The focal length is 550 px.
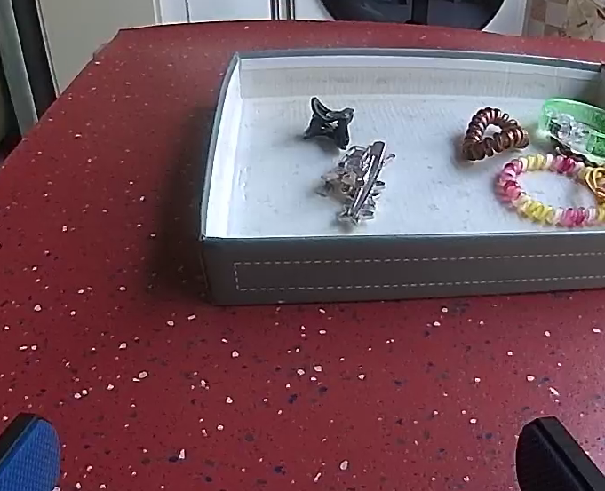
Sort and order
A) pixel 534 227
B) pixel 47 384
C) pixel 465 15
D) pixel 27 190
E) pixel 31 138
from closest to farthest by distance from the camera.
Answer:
pixel 47 384, pixel 534 227, pixel 27 190, pixel 31 138, pixel 465 15

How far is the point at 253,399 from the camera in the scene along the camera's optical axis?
198mm

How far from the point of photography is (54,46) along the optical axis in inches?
40.89

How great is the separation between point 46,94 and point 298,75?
0.957m

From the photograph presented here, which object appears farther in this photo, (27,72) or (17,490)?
(27,72)

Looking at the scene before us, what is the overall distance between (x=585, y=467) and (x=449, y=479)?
10.0cm

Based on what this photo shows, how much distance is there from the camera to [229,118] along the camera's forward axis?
32.4cm

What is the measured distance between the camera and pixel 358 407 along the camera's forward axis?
0.195 m

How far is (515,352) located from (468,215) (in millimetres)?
86

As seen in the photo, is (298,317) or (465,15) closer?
(298,317)

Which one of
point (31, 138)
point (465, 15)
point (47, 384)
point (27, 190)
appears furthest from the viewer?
point (465, 15)

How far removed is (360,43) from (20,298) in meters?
0.381

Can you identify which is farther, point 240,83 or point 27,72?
point 27,72

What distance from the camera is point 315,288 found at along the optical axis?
22.8cm

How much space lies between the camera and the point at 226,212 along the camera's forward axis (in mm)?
275

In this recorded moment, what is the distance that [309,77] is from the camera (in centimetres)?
38.2

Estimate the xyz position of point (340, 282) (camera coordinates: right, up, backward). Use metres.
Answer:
(0.016, -0.015, -0.227)

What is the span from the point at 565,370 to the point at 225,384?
13.8cm

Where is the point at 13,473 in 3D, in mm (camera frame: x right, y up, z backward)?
(-51, -40, -81)

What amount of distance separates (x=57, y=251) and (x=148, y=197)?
0.204ft

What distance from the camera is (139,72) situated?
451 millimetres

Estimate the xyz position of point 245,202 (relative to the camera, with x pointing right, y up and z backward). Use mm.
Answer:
(-30, 23, -289)

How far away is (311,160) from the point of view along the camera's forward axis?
1.042ft
